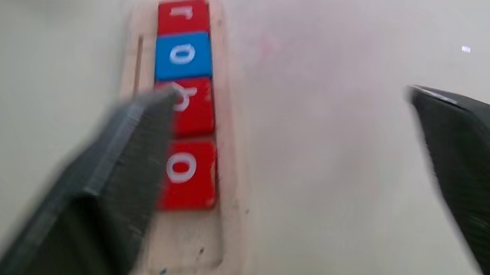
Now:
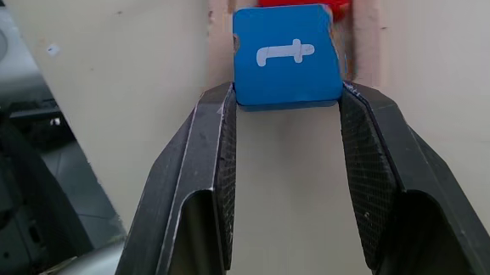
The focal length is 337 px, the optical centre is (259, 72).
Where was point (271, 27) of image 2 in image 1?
hidden
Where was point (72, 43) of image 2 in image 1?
out of view
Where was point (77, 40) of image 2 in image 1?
out of view
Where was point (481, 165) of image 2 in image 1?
out of view
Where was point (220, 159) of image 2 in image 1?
on the gripper
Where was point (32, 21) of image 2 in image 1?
out of view
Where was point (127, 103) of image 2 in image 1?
out of view
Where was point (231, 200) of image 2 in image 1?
on the gripper
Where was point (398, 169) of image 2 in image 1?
on the gripper
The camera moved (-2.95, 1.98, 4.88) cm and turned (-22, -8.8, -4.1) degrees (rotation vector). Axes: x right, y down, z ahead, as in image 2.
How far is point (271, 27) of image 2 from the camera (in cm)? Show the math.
Same point in image 1: hidden, so can't triangulate
Depth by eye ≈ 10.1 cm
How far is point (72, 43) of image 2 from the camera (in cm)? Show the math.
Same point in image 1: out of view, so can't triangulate
Depth by eye ≈ 14.2 cm
